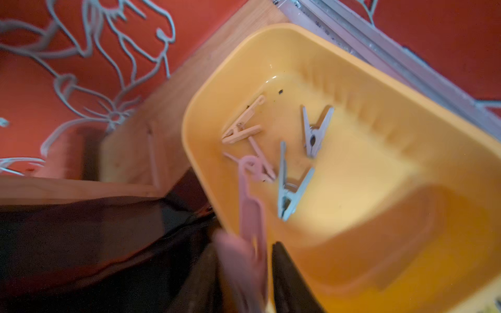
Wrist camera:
**Question:** In this wrist-cam shot, is the yellow bin located at (406, 114) on the left or the right side of the fingers? Tell me briefly.
**Answer:** Right, no doubt.

**Question:** Estimate how much forward motion is left before the fingertips draw even with the yellow bin located at (406, 114). Tell me briefly.
**Answer:** Roughly 6.2 centimeters ahead of the tips.

**Question:** Please report the up or down distance, in the wrist camera image, between the gripper's pointing line and the yellow bin located at (406, 114). Tell me briefly.
**Answer:** 5.5 centimeters up in the tool frame.

